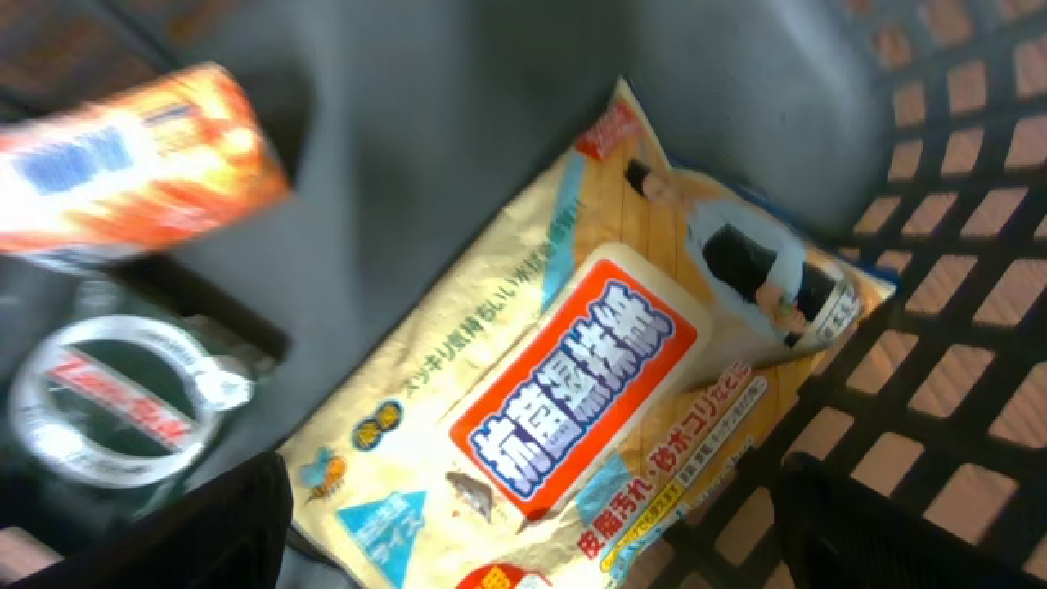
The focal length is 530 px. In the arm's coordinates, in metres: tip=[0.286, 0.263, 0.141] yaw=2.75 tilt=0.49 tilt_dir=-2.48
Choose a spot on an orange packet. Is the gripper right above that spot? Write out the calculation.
Orange packet: at (133, 156)
Spot straight below the gripper: (456, 382)
Error right in the picture ≈ -0.087 m
Error up in the picture ≈ 0.067 m
Picture right, in the arm's axes = (cos(yaw), sin(yaw)) = (cos(2.75), sin(2.75)) = (-0.924, 0.382)
Picture up, in the arm's axes = (-sin(yaw), cos(yaw)) = (-0.382, -0.924)
Move = error right × picture right + error up × picture up = -0.087 × (-0.924, 0.382) + 0.067 × (-0.382, -0.924) = (0.055, -0.095) m
Target = tip + move = (0.286, 0.263) + (0.055, -0.095) = (0.341, 0.168) m
Length of the move = √(0.055² + (-0.095)²) = 0.110 m
Lined up (within 0.02 m)? 0.110 ≥ 0.02, so no
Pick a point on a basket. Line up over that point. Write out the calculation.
Basket: at (966, 328)
Spot straight below the gripper: (456, 382)
Error right in the picture ≈ 0.153 m
Error up in the picture ≈ 0.023 m
Picture right, in the arm's axes = (cos(yaw), sin(yaw)) = (cos(2.75), sin(2.75)) = (-0.924, 0.382)
Picture up, in the arm's axes = (-sin(yaw), cos(yaw)) = (-0.382, -0.924)
Move = error right × picture right + error up × picture up = 0.153 × (-0.924, 0.382) + 0.023 × (-0.382, -0.924) = (-0.150, 0.037) m
Target = tip + move = (0.286, 0.263) + (-0.150, 0.037) = (0.136, 0.300) m
Length of the move = √((-0.150)² + 0.037²) = 0.154 m
Already lined up (within 0.02 m)? 0.154 ≥ 0.02, so no
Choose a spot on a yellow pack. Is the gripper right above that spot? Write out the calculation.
Yellow pack: at (571, 393)
Spot straight below the gripper: (456, 382)
Error right in the picture ≈ 0.038 m
Error up in the picture ≈ -0.002 m
Picture right, in the arm's axes = (cos(yaw), sin(yaw)) = (cos(2.75), sin(2.75)) = (-0.924, 0.382)
Picture up, in the arm's axes = (-sin(yaw), cos(yaw)) = (-0.382, -0.924)
Move = error right × picture right + error up × picture up = 0.038 × (-0.924, 0.382) + (-0.002) × (-0.382, -0.924) = (-0.034, 0.016) m
Target = tip + move = (0.286, 0.263) + (-0.034, 0.016) = (0.252, 0.279) m
Length of the move = √((-0.034)² + 0.016²) = 0.038 m
Lined up (within 0.02 m)? 0.038 ≥ 0.02, so no
